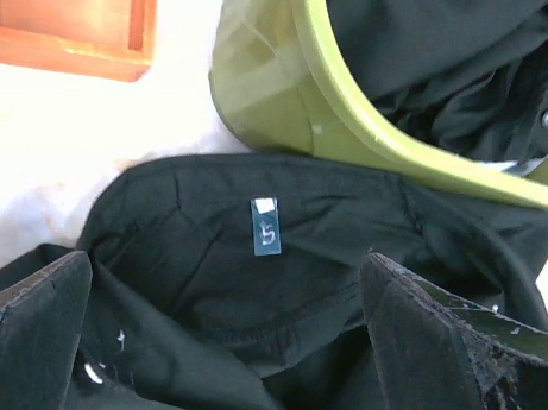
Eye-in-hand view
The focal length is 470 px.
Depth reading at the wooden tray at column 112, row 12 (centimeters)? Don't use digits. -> thirty-one centimetres
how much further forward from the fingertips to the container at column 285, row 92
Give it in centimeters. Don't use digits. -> eleven centimetres
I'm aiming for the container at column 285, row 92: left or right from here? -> right
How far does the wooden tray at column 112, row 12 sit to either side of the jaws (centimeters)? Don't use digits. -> left: eight centimetres
